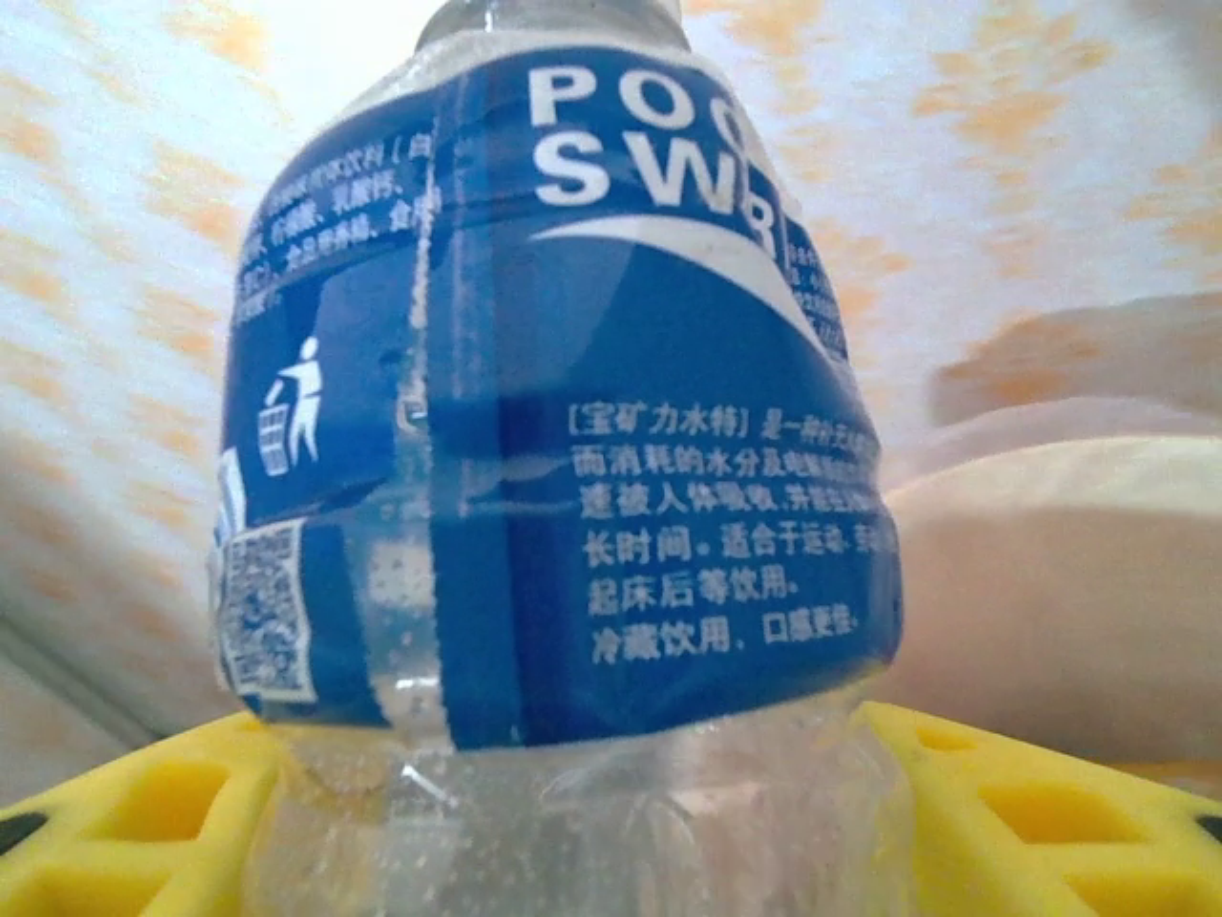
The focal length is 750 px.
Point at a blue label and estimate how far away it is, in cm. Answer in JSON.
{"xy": [548, 457], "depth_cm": 6.1}
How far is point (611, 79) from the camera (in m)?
0.07
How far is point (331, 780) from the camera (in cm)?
6.4
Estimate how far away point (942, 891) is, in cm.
6.8
